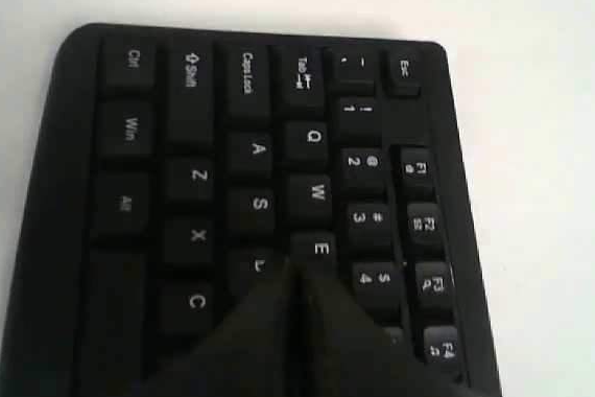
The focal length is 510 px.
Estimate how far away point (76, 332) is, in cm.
14.2
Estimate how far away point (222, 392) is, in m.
0.060
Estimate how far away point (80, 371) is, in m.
0.139
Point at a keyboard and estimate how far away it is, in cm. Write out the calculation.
Pixel: (203, 154)
Edge pixels: (19, 240), (467, 194)
Span in the image = √((467 - 19)² + (240 - 194)²) = 450 px
Physical span ≈ 14.2 cm
Distance from the camera = focal length × physical span / span in the image = 510 × 14.2 / 450 = 16.1 cm
